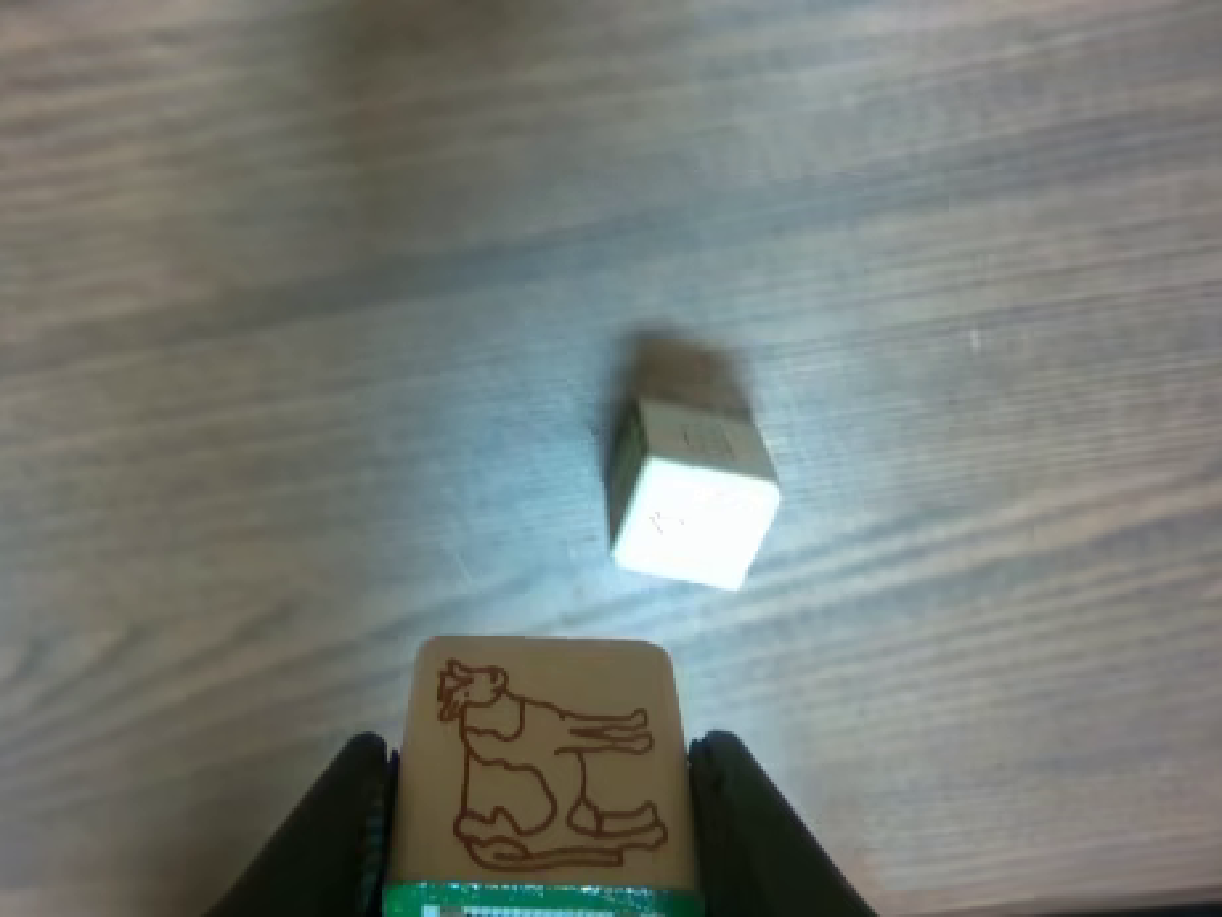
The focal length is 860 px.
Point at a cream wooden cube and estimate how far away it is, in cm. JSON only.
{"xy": [693, 486], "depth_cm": 18.6}
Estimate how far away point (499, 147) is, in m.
0.177
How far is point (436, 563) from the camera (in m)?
0.239
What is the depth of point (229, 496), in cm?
22.8
